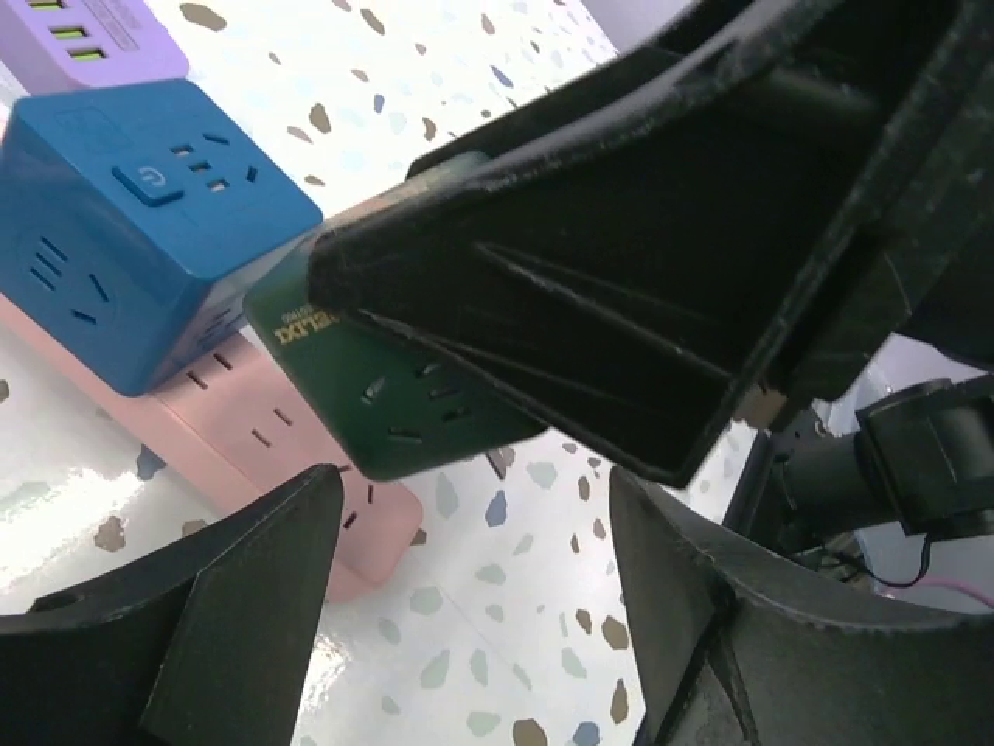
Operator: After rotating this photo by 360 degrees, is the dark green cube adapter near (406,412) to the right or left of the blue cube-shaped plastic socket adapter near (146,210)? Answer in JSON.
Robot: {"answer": "right"}
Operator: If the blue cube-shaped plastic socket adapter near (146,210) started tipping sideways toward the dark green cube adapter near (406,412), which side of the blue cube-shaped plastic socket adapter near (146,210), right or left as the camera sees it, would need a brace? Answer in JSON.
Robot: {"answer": "right"}
